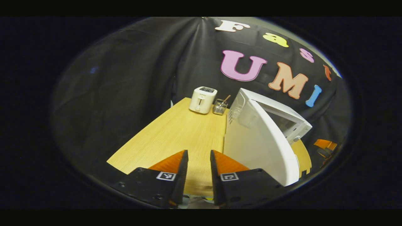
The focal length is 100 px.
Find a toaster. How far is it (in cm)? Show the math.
Pixel: (202, 100)
Endpoints: (191, 96), (212, 103)
Size in pixels = sqrt((212 - 191)^2 + (103 - 96)^2) = 22 px
True size ≈ 12.8 cm
Distance from the camera = focal length * true size / size in pixels = 100 * 12.8 / 22 = 58.2 cm
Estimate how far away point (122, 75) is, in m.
0.310
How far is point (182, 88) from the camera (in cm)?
77.7
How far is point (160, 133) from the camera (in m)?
0.379
